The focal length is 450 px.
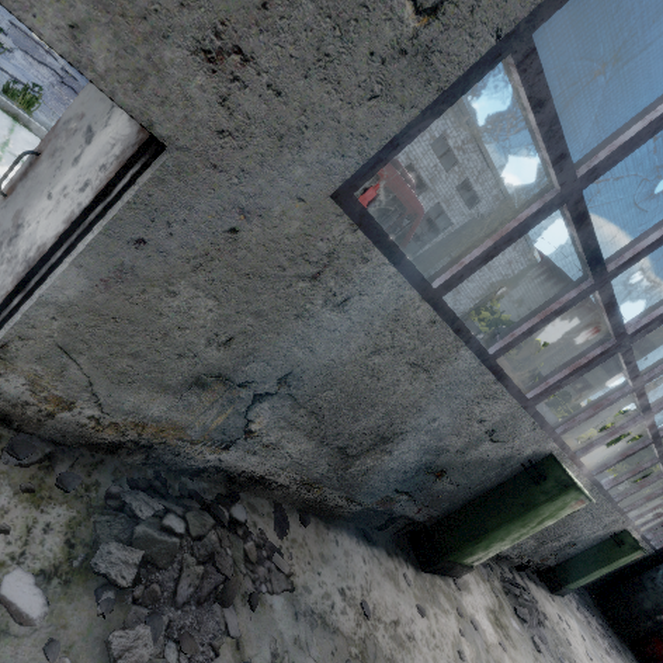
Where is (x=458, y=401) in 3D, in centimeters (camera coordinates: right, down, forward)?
(126, 69, 475)

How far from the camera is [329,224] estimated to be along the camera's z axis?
105 inches

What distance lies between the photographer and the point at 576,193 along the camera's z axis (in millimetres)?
3317

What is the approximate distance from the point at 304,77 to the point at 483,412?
13.4 feet

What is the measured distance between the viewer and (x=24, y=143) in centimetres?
550

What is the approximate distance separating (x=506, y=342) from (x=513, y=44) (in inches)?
104

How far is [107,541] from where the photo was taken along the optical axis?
9.67 ft

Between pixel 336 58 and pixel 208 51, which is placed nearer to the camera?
pixel 208 51

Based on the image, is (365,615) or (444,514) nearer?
(365,615)

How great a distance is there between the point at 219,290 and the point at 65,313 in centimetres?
89

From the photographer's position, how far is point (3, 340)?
7.91 ft

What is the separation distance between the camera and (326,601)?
4582 mm

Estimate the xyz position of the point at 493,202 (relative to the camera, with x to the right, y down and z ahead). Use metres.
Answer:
(12.35, -10.02, 35.74)

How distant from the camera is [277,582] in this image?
13.6 feet

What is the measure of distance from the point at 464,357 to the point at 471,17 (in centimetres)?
274

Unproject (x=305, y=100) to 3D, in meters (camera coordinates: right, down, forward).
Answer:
(-0.13, -1.12, 2.13)

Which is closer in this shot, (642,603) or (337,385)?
(337,385)

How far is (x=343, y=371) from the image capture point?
3735 millimetres

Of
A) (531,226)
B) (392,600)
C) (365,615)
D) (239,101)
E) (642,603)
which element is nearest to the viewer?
(239,101)

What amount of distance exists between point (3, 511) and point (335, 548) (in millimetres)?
3697

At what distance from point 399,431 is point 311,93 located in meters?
3.52

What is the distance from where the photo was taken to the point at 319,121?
2229 millimetres

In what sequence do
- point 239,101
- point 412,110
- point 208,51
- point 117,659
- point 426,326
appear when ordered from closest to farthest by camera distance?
point 208,51, point 239,101, point 412,110, point 117,659, point 426,326
